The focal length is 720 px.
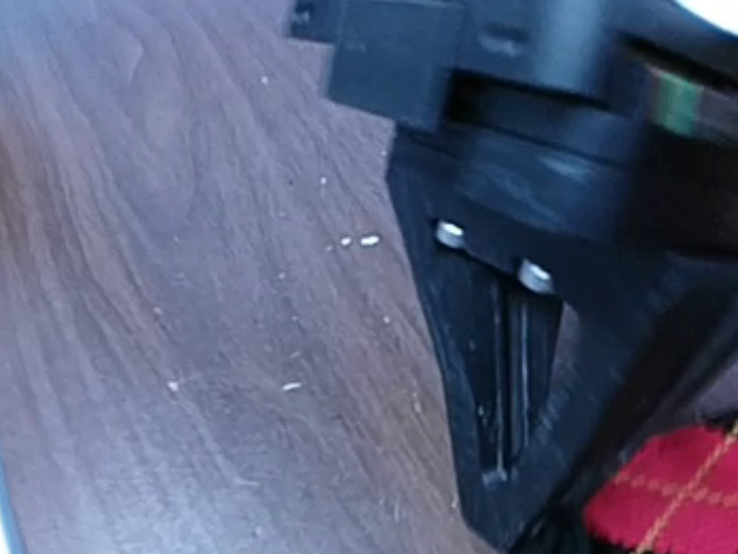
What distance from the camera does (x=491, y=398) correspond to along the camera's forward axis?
0.136 m

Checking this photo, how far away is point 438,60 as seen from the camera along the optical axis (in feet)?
0.262

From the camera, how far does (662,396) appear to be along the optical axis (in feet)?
0.365

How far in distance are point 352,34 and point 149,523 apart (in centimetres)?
12.7

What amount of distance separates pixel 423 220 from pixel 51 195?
183 millimetres

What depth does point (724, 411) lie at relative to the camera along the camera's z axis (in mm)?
152

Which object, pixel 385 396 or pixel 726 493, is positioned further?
pixel 385 396

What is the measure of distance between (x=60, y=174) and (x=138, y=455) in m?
0.134

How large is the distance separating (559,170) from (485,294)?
2.42 inches

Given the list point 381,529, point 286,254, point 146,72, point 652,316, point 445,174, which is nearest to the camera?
point 652,316

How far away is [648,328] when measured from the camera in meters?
0.089

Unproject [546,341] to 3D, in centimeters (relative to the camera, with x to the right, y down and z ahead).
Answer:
(3.5, 1.3, 14.0)

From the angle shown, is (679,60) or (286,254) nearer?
(679,60)

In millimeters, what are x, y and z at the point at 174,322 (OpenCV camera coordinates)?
(-57, 13, 203)

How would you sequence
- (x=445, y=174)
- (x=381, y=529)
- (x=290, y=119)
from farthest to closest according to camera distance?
(x=290, y=119)
(x=381, y=529)
(x=445, y=174)

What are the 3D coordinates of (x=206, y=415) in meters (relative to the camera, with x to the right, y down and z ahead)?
(-0.043, 0.035, 0.181)

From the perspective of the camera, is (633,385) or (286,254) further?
(286,254)

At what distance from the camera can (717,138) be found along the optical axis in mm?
78

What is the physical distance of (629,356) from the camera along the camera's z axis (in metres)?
0.093

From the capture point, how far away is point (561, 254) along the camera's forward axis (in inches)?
3.85

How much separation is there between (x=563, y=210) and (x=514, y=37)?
0.019m

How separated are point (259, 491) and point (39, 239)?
0.438 ft

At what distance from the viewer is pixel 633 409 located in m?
0.107
